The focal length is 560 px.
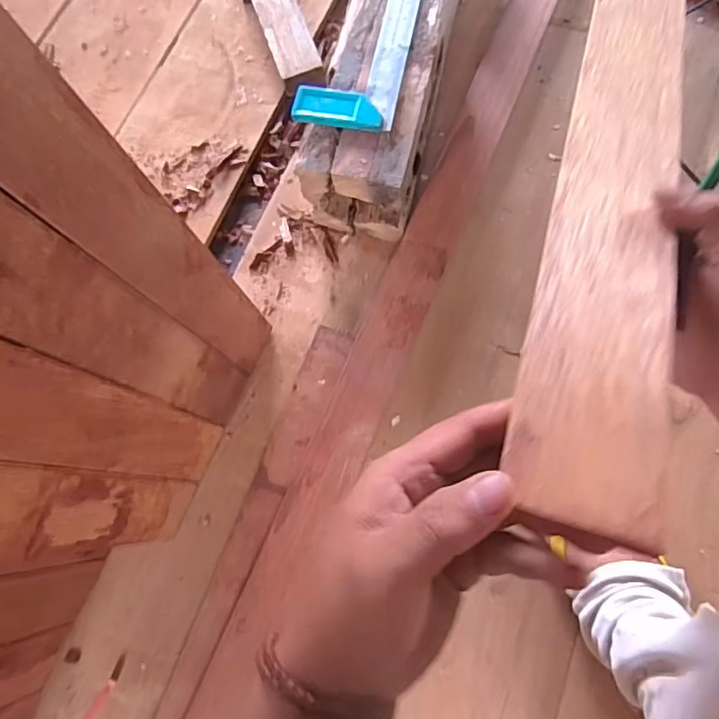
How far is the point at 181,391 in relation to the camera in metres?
0.54

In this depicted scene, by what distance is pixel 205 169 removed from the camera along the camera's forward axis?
758 mm

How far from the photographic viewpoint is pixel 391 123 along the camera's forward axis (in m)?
0.59

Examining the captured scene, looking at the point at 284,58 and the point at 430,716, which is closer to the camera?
the point at 430,716

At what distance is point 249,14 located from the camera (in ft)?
2.65

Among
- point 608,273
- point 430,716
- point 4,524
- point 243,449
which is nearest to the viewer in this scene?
point 608,273

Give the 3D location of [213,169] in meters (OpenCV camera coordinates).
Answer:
(-0.194, -0.255, 0.750)

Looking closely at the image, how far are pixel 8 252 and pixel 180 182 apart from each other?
490 millimetres

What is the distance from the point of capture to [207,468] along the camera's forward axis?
658 mm

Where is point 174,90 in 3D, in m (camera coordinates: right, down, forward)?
(-0.263, -0.387, 0.801)

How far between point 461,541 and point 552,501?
38mm

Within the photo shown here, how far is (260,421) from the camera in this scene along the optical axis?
0.68m

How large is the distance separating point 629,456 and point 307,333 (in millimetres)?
521

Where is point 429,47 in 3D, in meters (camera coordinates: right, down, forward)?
(0.080, -0.358, 0.618)

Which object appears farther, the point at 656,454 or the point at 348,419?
the point at 348,419

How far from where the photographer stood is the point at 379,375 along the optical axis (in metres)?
0.65

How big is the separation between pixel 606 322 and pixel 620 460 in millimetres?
67

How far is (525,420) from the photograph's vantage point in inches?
8.68

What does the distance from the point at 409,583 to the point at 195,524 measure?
0.51 metres

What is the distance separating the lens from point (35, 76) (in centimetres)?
27.5

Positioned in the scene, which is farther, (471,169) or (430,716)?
(471,169)

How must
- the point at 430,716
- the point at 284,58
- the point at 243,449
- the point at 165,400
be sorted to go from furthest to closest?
the point at 284,58 > the point at 243,449 > the point at 430,716 > the point at 165,400

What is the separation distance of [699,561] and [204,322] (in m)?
0.56
